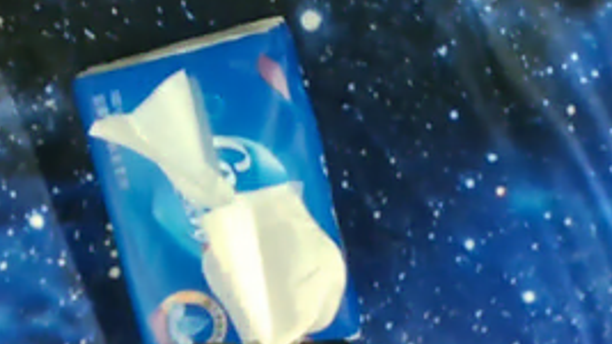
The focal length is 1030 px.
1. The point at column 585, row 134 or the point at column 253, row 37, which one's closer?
The point at column 253, row 37
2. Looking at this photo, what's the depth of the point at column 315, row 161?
About 397 millimeters
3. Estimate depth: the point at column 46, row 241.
About 447 millimeters
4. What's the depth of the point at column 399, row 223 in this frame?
About 451 millimeters
